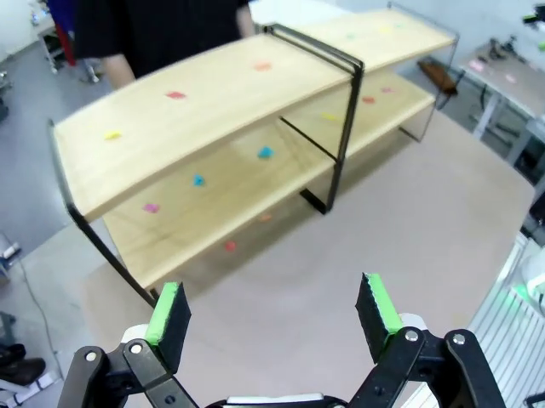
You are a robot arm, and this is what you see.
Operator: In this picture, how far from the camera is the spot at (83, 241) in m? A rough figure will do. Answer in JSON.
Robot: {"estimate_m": 1.53}
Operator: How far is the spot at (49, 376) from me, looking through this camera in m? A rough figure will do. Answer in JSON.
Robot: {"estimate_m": 1.06}
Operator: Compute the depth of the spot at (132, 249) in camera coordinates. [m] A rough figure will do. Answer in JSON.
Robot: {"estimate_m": 0.45}
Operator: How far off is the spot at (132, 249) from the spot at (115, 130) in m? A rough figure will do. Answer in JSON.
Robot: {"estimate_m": 0.20}
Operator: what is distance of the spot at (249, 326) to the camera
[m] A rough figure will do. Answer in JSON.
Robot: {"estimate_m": 0.53}
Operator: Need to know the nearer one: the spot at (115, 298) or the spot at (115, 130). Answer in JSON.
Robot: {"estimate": "spot at (115, 130)"}
